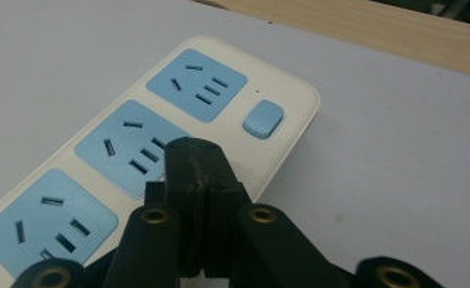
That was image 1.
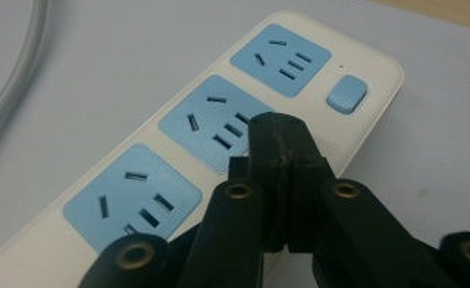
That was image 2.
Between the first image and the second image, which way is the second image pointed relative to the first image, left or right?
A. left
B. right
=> A.
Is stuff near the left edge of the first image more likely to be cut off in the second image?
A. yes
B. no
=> B.
